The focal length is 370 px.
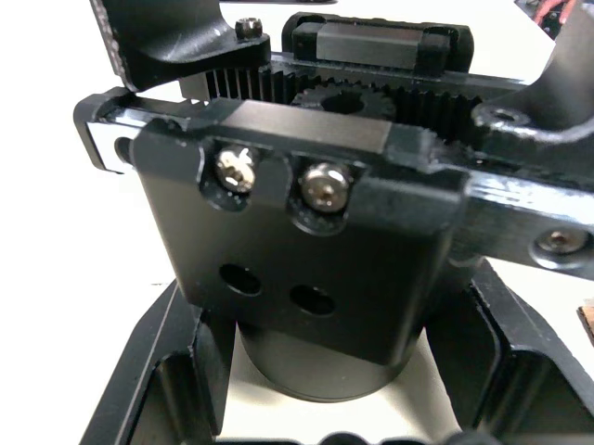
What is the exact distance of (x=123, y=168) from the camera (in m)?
0.062

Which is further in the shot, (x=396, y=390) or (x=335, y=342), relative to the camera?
(x=396, y=390)

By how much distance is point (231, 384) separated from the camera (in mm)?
85

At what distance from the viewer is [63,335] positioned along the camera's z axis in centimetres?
9.1

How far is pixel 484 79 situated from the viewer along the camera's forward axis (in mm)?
61

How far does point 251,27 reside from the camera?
6.6 centimetres

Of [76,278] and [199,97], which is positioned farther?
[76,278]

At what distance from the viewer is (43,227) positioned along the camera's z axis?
0.119 m

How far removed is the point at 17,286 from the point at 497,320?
0.120 m

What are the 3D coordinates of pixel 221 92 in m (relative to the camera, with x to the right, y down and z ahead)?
(-0.014, -0.024, 0.070)

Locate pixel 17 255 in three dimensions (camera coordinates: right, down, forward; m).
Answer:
(-0.085, 0.012, 0.111)

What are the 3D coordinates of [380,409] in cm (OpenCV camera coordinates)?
(1.8, 4.2, 8.0)

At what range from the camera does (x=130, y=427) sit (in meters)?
0.051

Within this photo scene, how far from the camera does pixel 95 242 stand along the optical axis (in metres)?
0.114

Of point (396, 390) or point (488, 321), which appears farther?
point (396, 390)

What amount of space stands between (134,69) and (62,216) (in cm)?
8.7

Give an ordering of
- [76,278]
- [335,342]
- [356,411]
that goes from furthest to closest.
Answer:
[76,278]
[356,411]
[335,342]

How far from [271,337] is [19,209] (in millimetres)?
110

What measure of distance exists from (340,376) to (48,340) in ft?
0.239

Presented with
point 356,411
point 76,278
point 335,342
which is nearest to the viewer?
point 335,342

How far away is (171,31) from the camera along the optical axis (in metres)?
0.061

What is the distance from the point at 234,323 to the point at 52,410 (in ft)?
0.146

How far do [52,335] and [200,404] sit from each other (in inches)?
2.08
